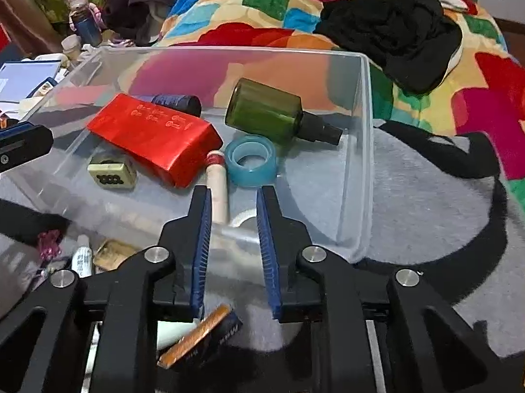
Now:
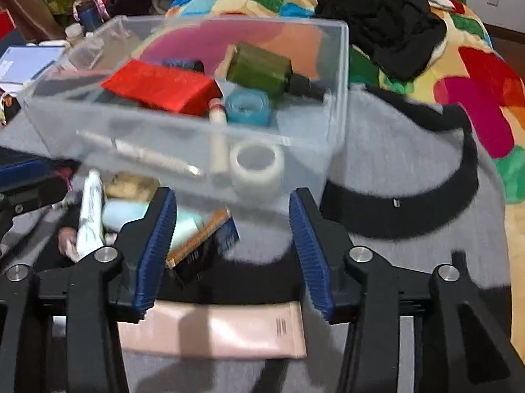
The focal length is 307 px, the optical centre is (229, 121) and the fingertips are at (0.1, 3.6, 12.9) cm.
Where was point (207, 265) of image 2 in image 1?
[209, 355]
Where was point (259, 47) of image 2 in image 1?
[263, 84]
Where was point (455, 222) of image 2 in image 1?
[479, 288]
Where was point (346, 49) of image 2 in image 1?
[366, 85]
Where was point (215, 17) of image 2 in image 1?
[215, 31]
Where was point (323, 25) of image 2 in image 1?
[339, 54]
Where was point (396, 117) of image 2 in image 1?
[421, 163]
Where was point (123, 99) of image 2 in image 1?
[110, 147]
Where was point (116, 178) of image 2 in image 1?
[106, 247]
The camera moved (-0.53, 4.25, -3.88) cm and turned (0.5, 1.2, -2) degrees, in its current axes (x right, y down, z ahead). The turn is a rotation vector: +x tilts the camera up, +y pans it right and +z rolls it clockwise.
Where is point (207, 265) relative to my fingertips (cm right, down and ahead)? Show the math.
In image 1: (209, 355)
Lens distortion: too large to triangulate
Depth ~ 17.0 cm
Right of the camera ~ -1.3 cm
Down from the camera ~ 8.7 cm
From the fingertips = (right, down, depth) - fingertips = (-1.3, 8.7, 17.0) - (0.1, 3.6, 12.9) = (-1.4, 5.1, 4.1) cm
Would closing now pinch that exact spot? no
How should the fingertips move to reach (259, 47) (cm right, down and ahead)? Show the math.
In image 1: (263, 84)
Lens distortion: small
With the camera's turn undone = (263, 84) rotated by (-0.5, -1.2, 2) degrees = (258, 88)
Shift in y = 88 - 47 = 41 px
Pixels from centre = 88 - 121 = -33 px
Depth = (focal length * move down - pixels from centre * move ahead) / shift = (307 * 4.25 - (-33) * (-3.88)) / 41 = (1304.75 - 128.04) / 41 = 1176.71 / 41 = 28.7 cm
Right of the camera = (x - centre x) * depth / focal length = (259 - 229) * 28.7 / 307 = 2.8 cm
Down from the camera = (y - centre y) * depth / focal length = (47 - 121) * 28.7 / 307 = -6.9 cm
From the fingertips = (right, down, depth) - fingertips = (2.8, -6.9, 28.7) - (0.1, 3.6, 12.9) = (2.7, -10.5, 15.8) cm
Would closing now pinch that exact spot? no
